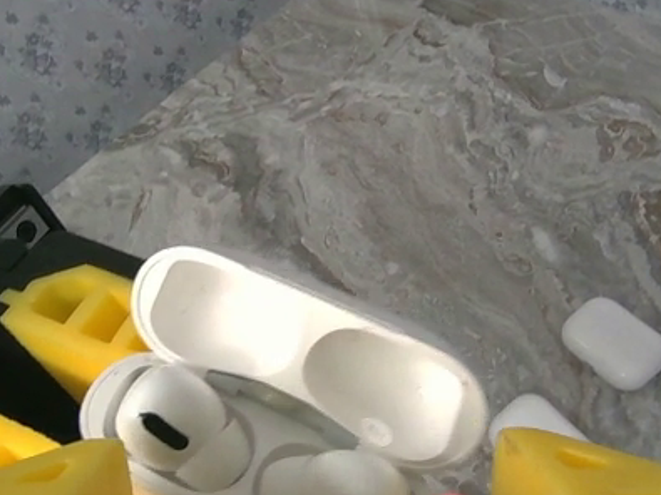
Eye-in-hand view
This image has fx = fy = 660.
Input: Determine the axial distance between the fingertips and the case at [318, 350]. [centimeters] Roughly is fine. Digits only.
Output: 1
